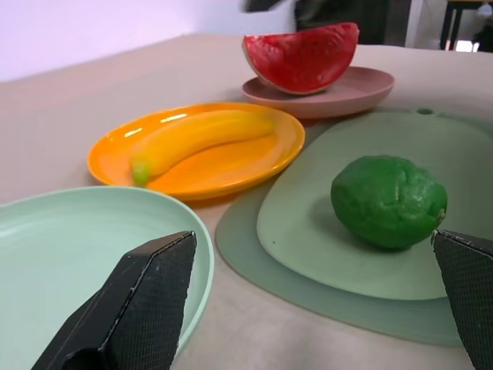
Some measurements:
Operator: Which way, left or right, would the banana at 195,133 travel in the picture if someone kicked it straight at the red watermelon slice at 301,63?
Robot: right
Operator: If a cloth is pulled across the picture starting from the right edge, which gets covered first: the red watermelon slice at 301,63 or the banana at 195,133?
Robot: the red watermelon slice
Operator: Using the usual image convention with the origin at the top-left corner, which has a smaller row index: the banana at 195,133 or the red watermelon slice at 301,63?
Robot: the red watermelon slice
